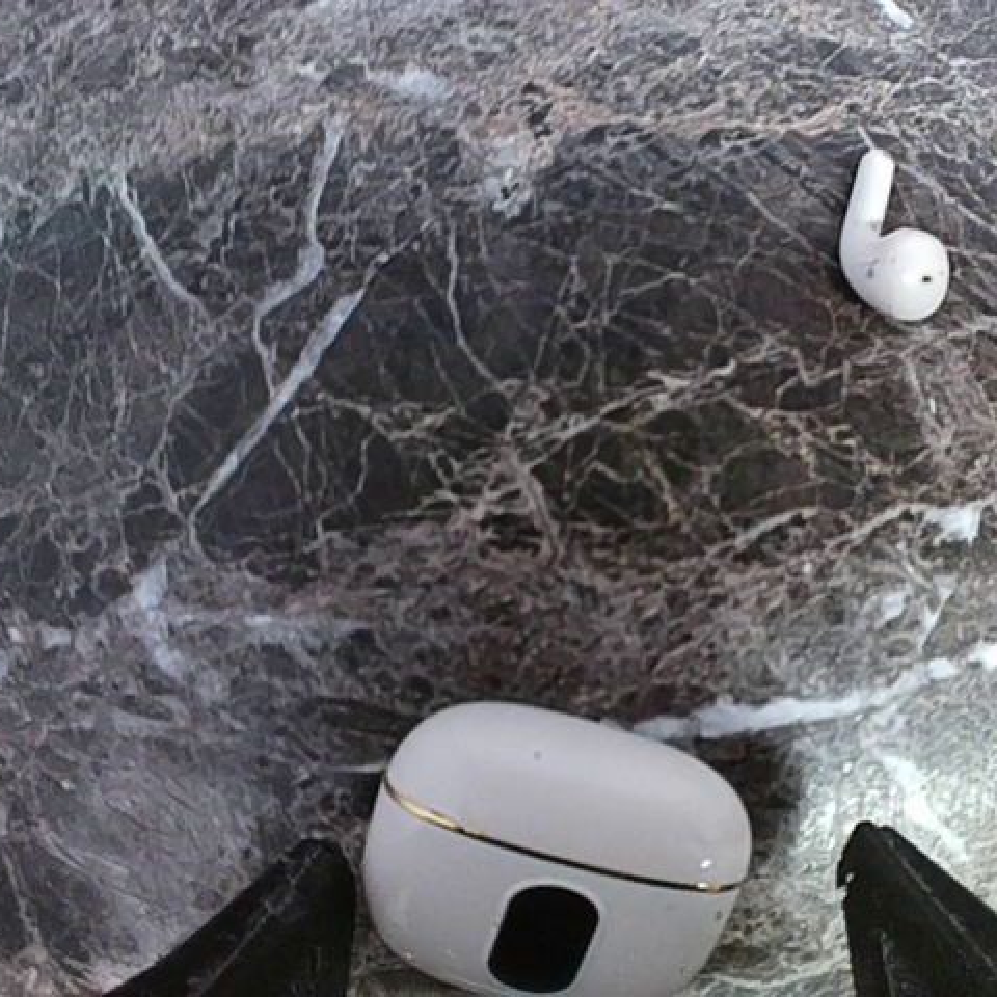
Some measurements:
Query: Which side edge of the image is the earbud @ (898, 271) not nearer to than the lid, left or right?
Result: left
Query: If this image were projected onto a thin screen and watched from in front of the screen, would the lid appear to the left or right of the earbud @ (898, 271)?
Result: left
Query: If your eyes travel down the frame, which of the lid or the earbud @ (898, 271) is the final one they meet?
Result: the lid
